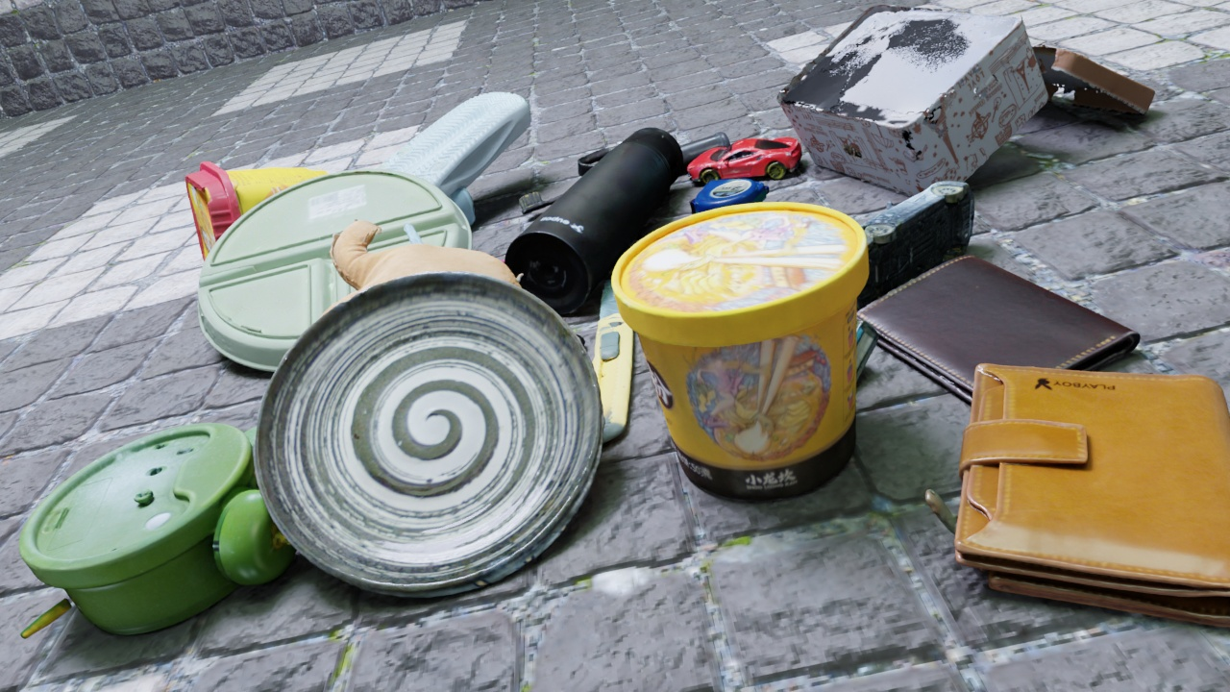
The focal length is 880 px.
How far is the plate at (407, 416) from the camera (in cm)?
46.0
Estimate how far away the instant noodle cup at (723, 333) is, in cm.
43.6
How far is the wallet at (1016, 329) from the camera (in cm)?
49.9
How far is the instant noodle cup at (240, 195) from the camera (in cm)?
84.8
